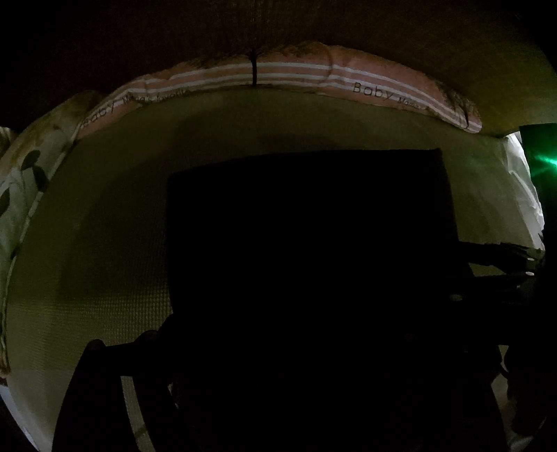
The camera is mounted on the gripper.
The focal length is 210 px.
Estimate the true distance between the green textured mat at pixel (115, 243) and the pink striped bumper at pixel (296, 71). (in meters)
0.393 m

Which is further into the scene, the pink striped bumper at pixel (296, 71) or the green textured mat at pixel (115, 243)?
the pink striped bumper

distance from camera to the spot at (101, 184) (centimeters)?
20.9 cm

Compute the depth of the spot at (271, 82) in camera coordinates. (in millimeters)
327 mm

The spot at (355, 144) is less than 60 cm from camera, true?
yes

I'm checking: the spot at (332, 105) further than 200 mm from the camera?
yes

